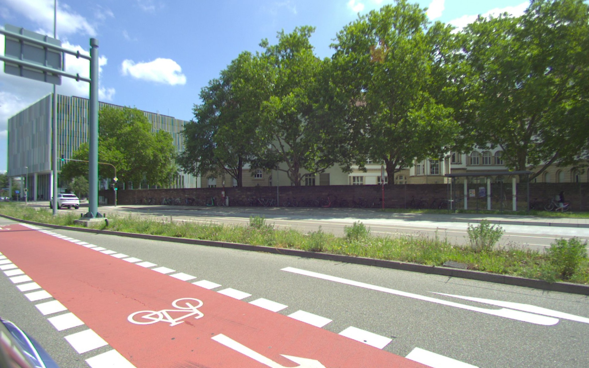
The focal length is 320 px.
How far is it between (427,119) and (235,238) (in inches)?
743

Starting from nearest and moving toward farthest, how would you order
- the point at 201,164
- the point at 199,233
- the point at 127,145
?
the point at 199,233, the point at 201,164, the point at 127,145

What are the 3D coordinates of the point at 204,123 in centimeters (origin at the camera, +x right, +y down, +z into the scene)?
(-1007, -663, 3601)

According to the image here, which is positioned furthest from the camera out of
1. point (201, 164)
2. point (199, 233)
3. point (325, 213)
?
point (201, 164)

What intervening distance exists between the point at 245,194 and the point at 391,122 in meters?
17.6

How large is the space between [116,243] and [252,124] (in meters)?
24.2

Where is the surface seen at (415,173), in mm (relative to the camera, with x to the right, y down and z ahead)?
(21157, -1809, 56986)

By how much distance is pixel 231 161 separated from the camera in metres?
36.2

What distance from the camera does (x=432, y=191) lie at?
29.2 m

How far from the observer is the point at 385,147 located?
1001 inches

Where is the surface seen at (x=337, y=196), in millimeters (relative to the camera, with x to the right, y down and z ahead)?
(4327, 1217, 32425)

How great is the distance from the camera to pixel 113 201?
52492mm

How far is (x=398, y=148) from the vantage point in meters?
31.3

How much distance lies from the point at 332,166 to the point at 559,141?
20895mm

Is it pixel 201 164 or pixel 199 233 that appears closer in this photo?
pixel 199 233

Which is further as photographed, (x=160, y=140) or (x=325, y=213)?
(x=160, y=140)

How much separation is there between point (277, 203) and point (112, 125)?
33.7 meters

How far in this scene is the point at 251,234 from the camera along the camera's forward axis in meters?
8.17

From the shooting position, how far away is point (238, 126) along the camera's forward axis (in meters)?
31.1

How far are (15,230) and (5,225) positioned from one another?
9.41 feet

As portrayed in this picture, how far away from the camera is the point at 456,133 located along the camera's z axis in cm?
2173

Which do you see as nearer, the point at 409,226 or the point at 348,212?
the point at 409,226

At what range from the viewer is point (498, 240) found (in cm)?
645
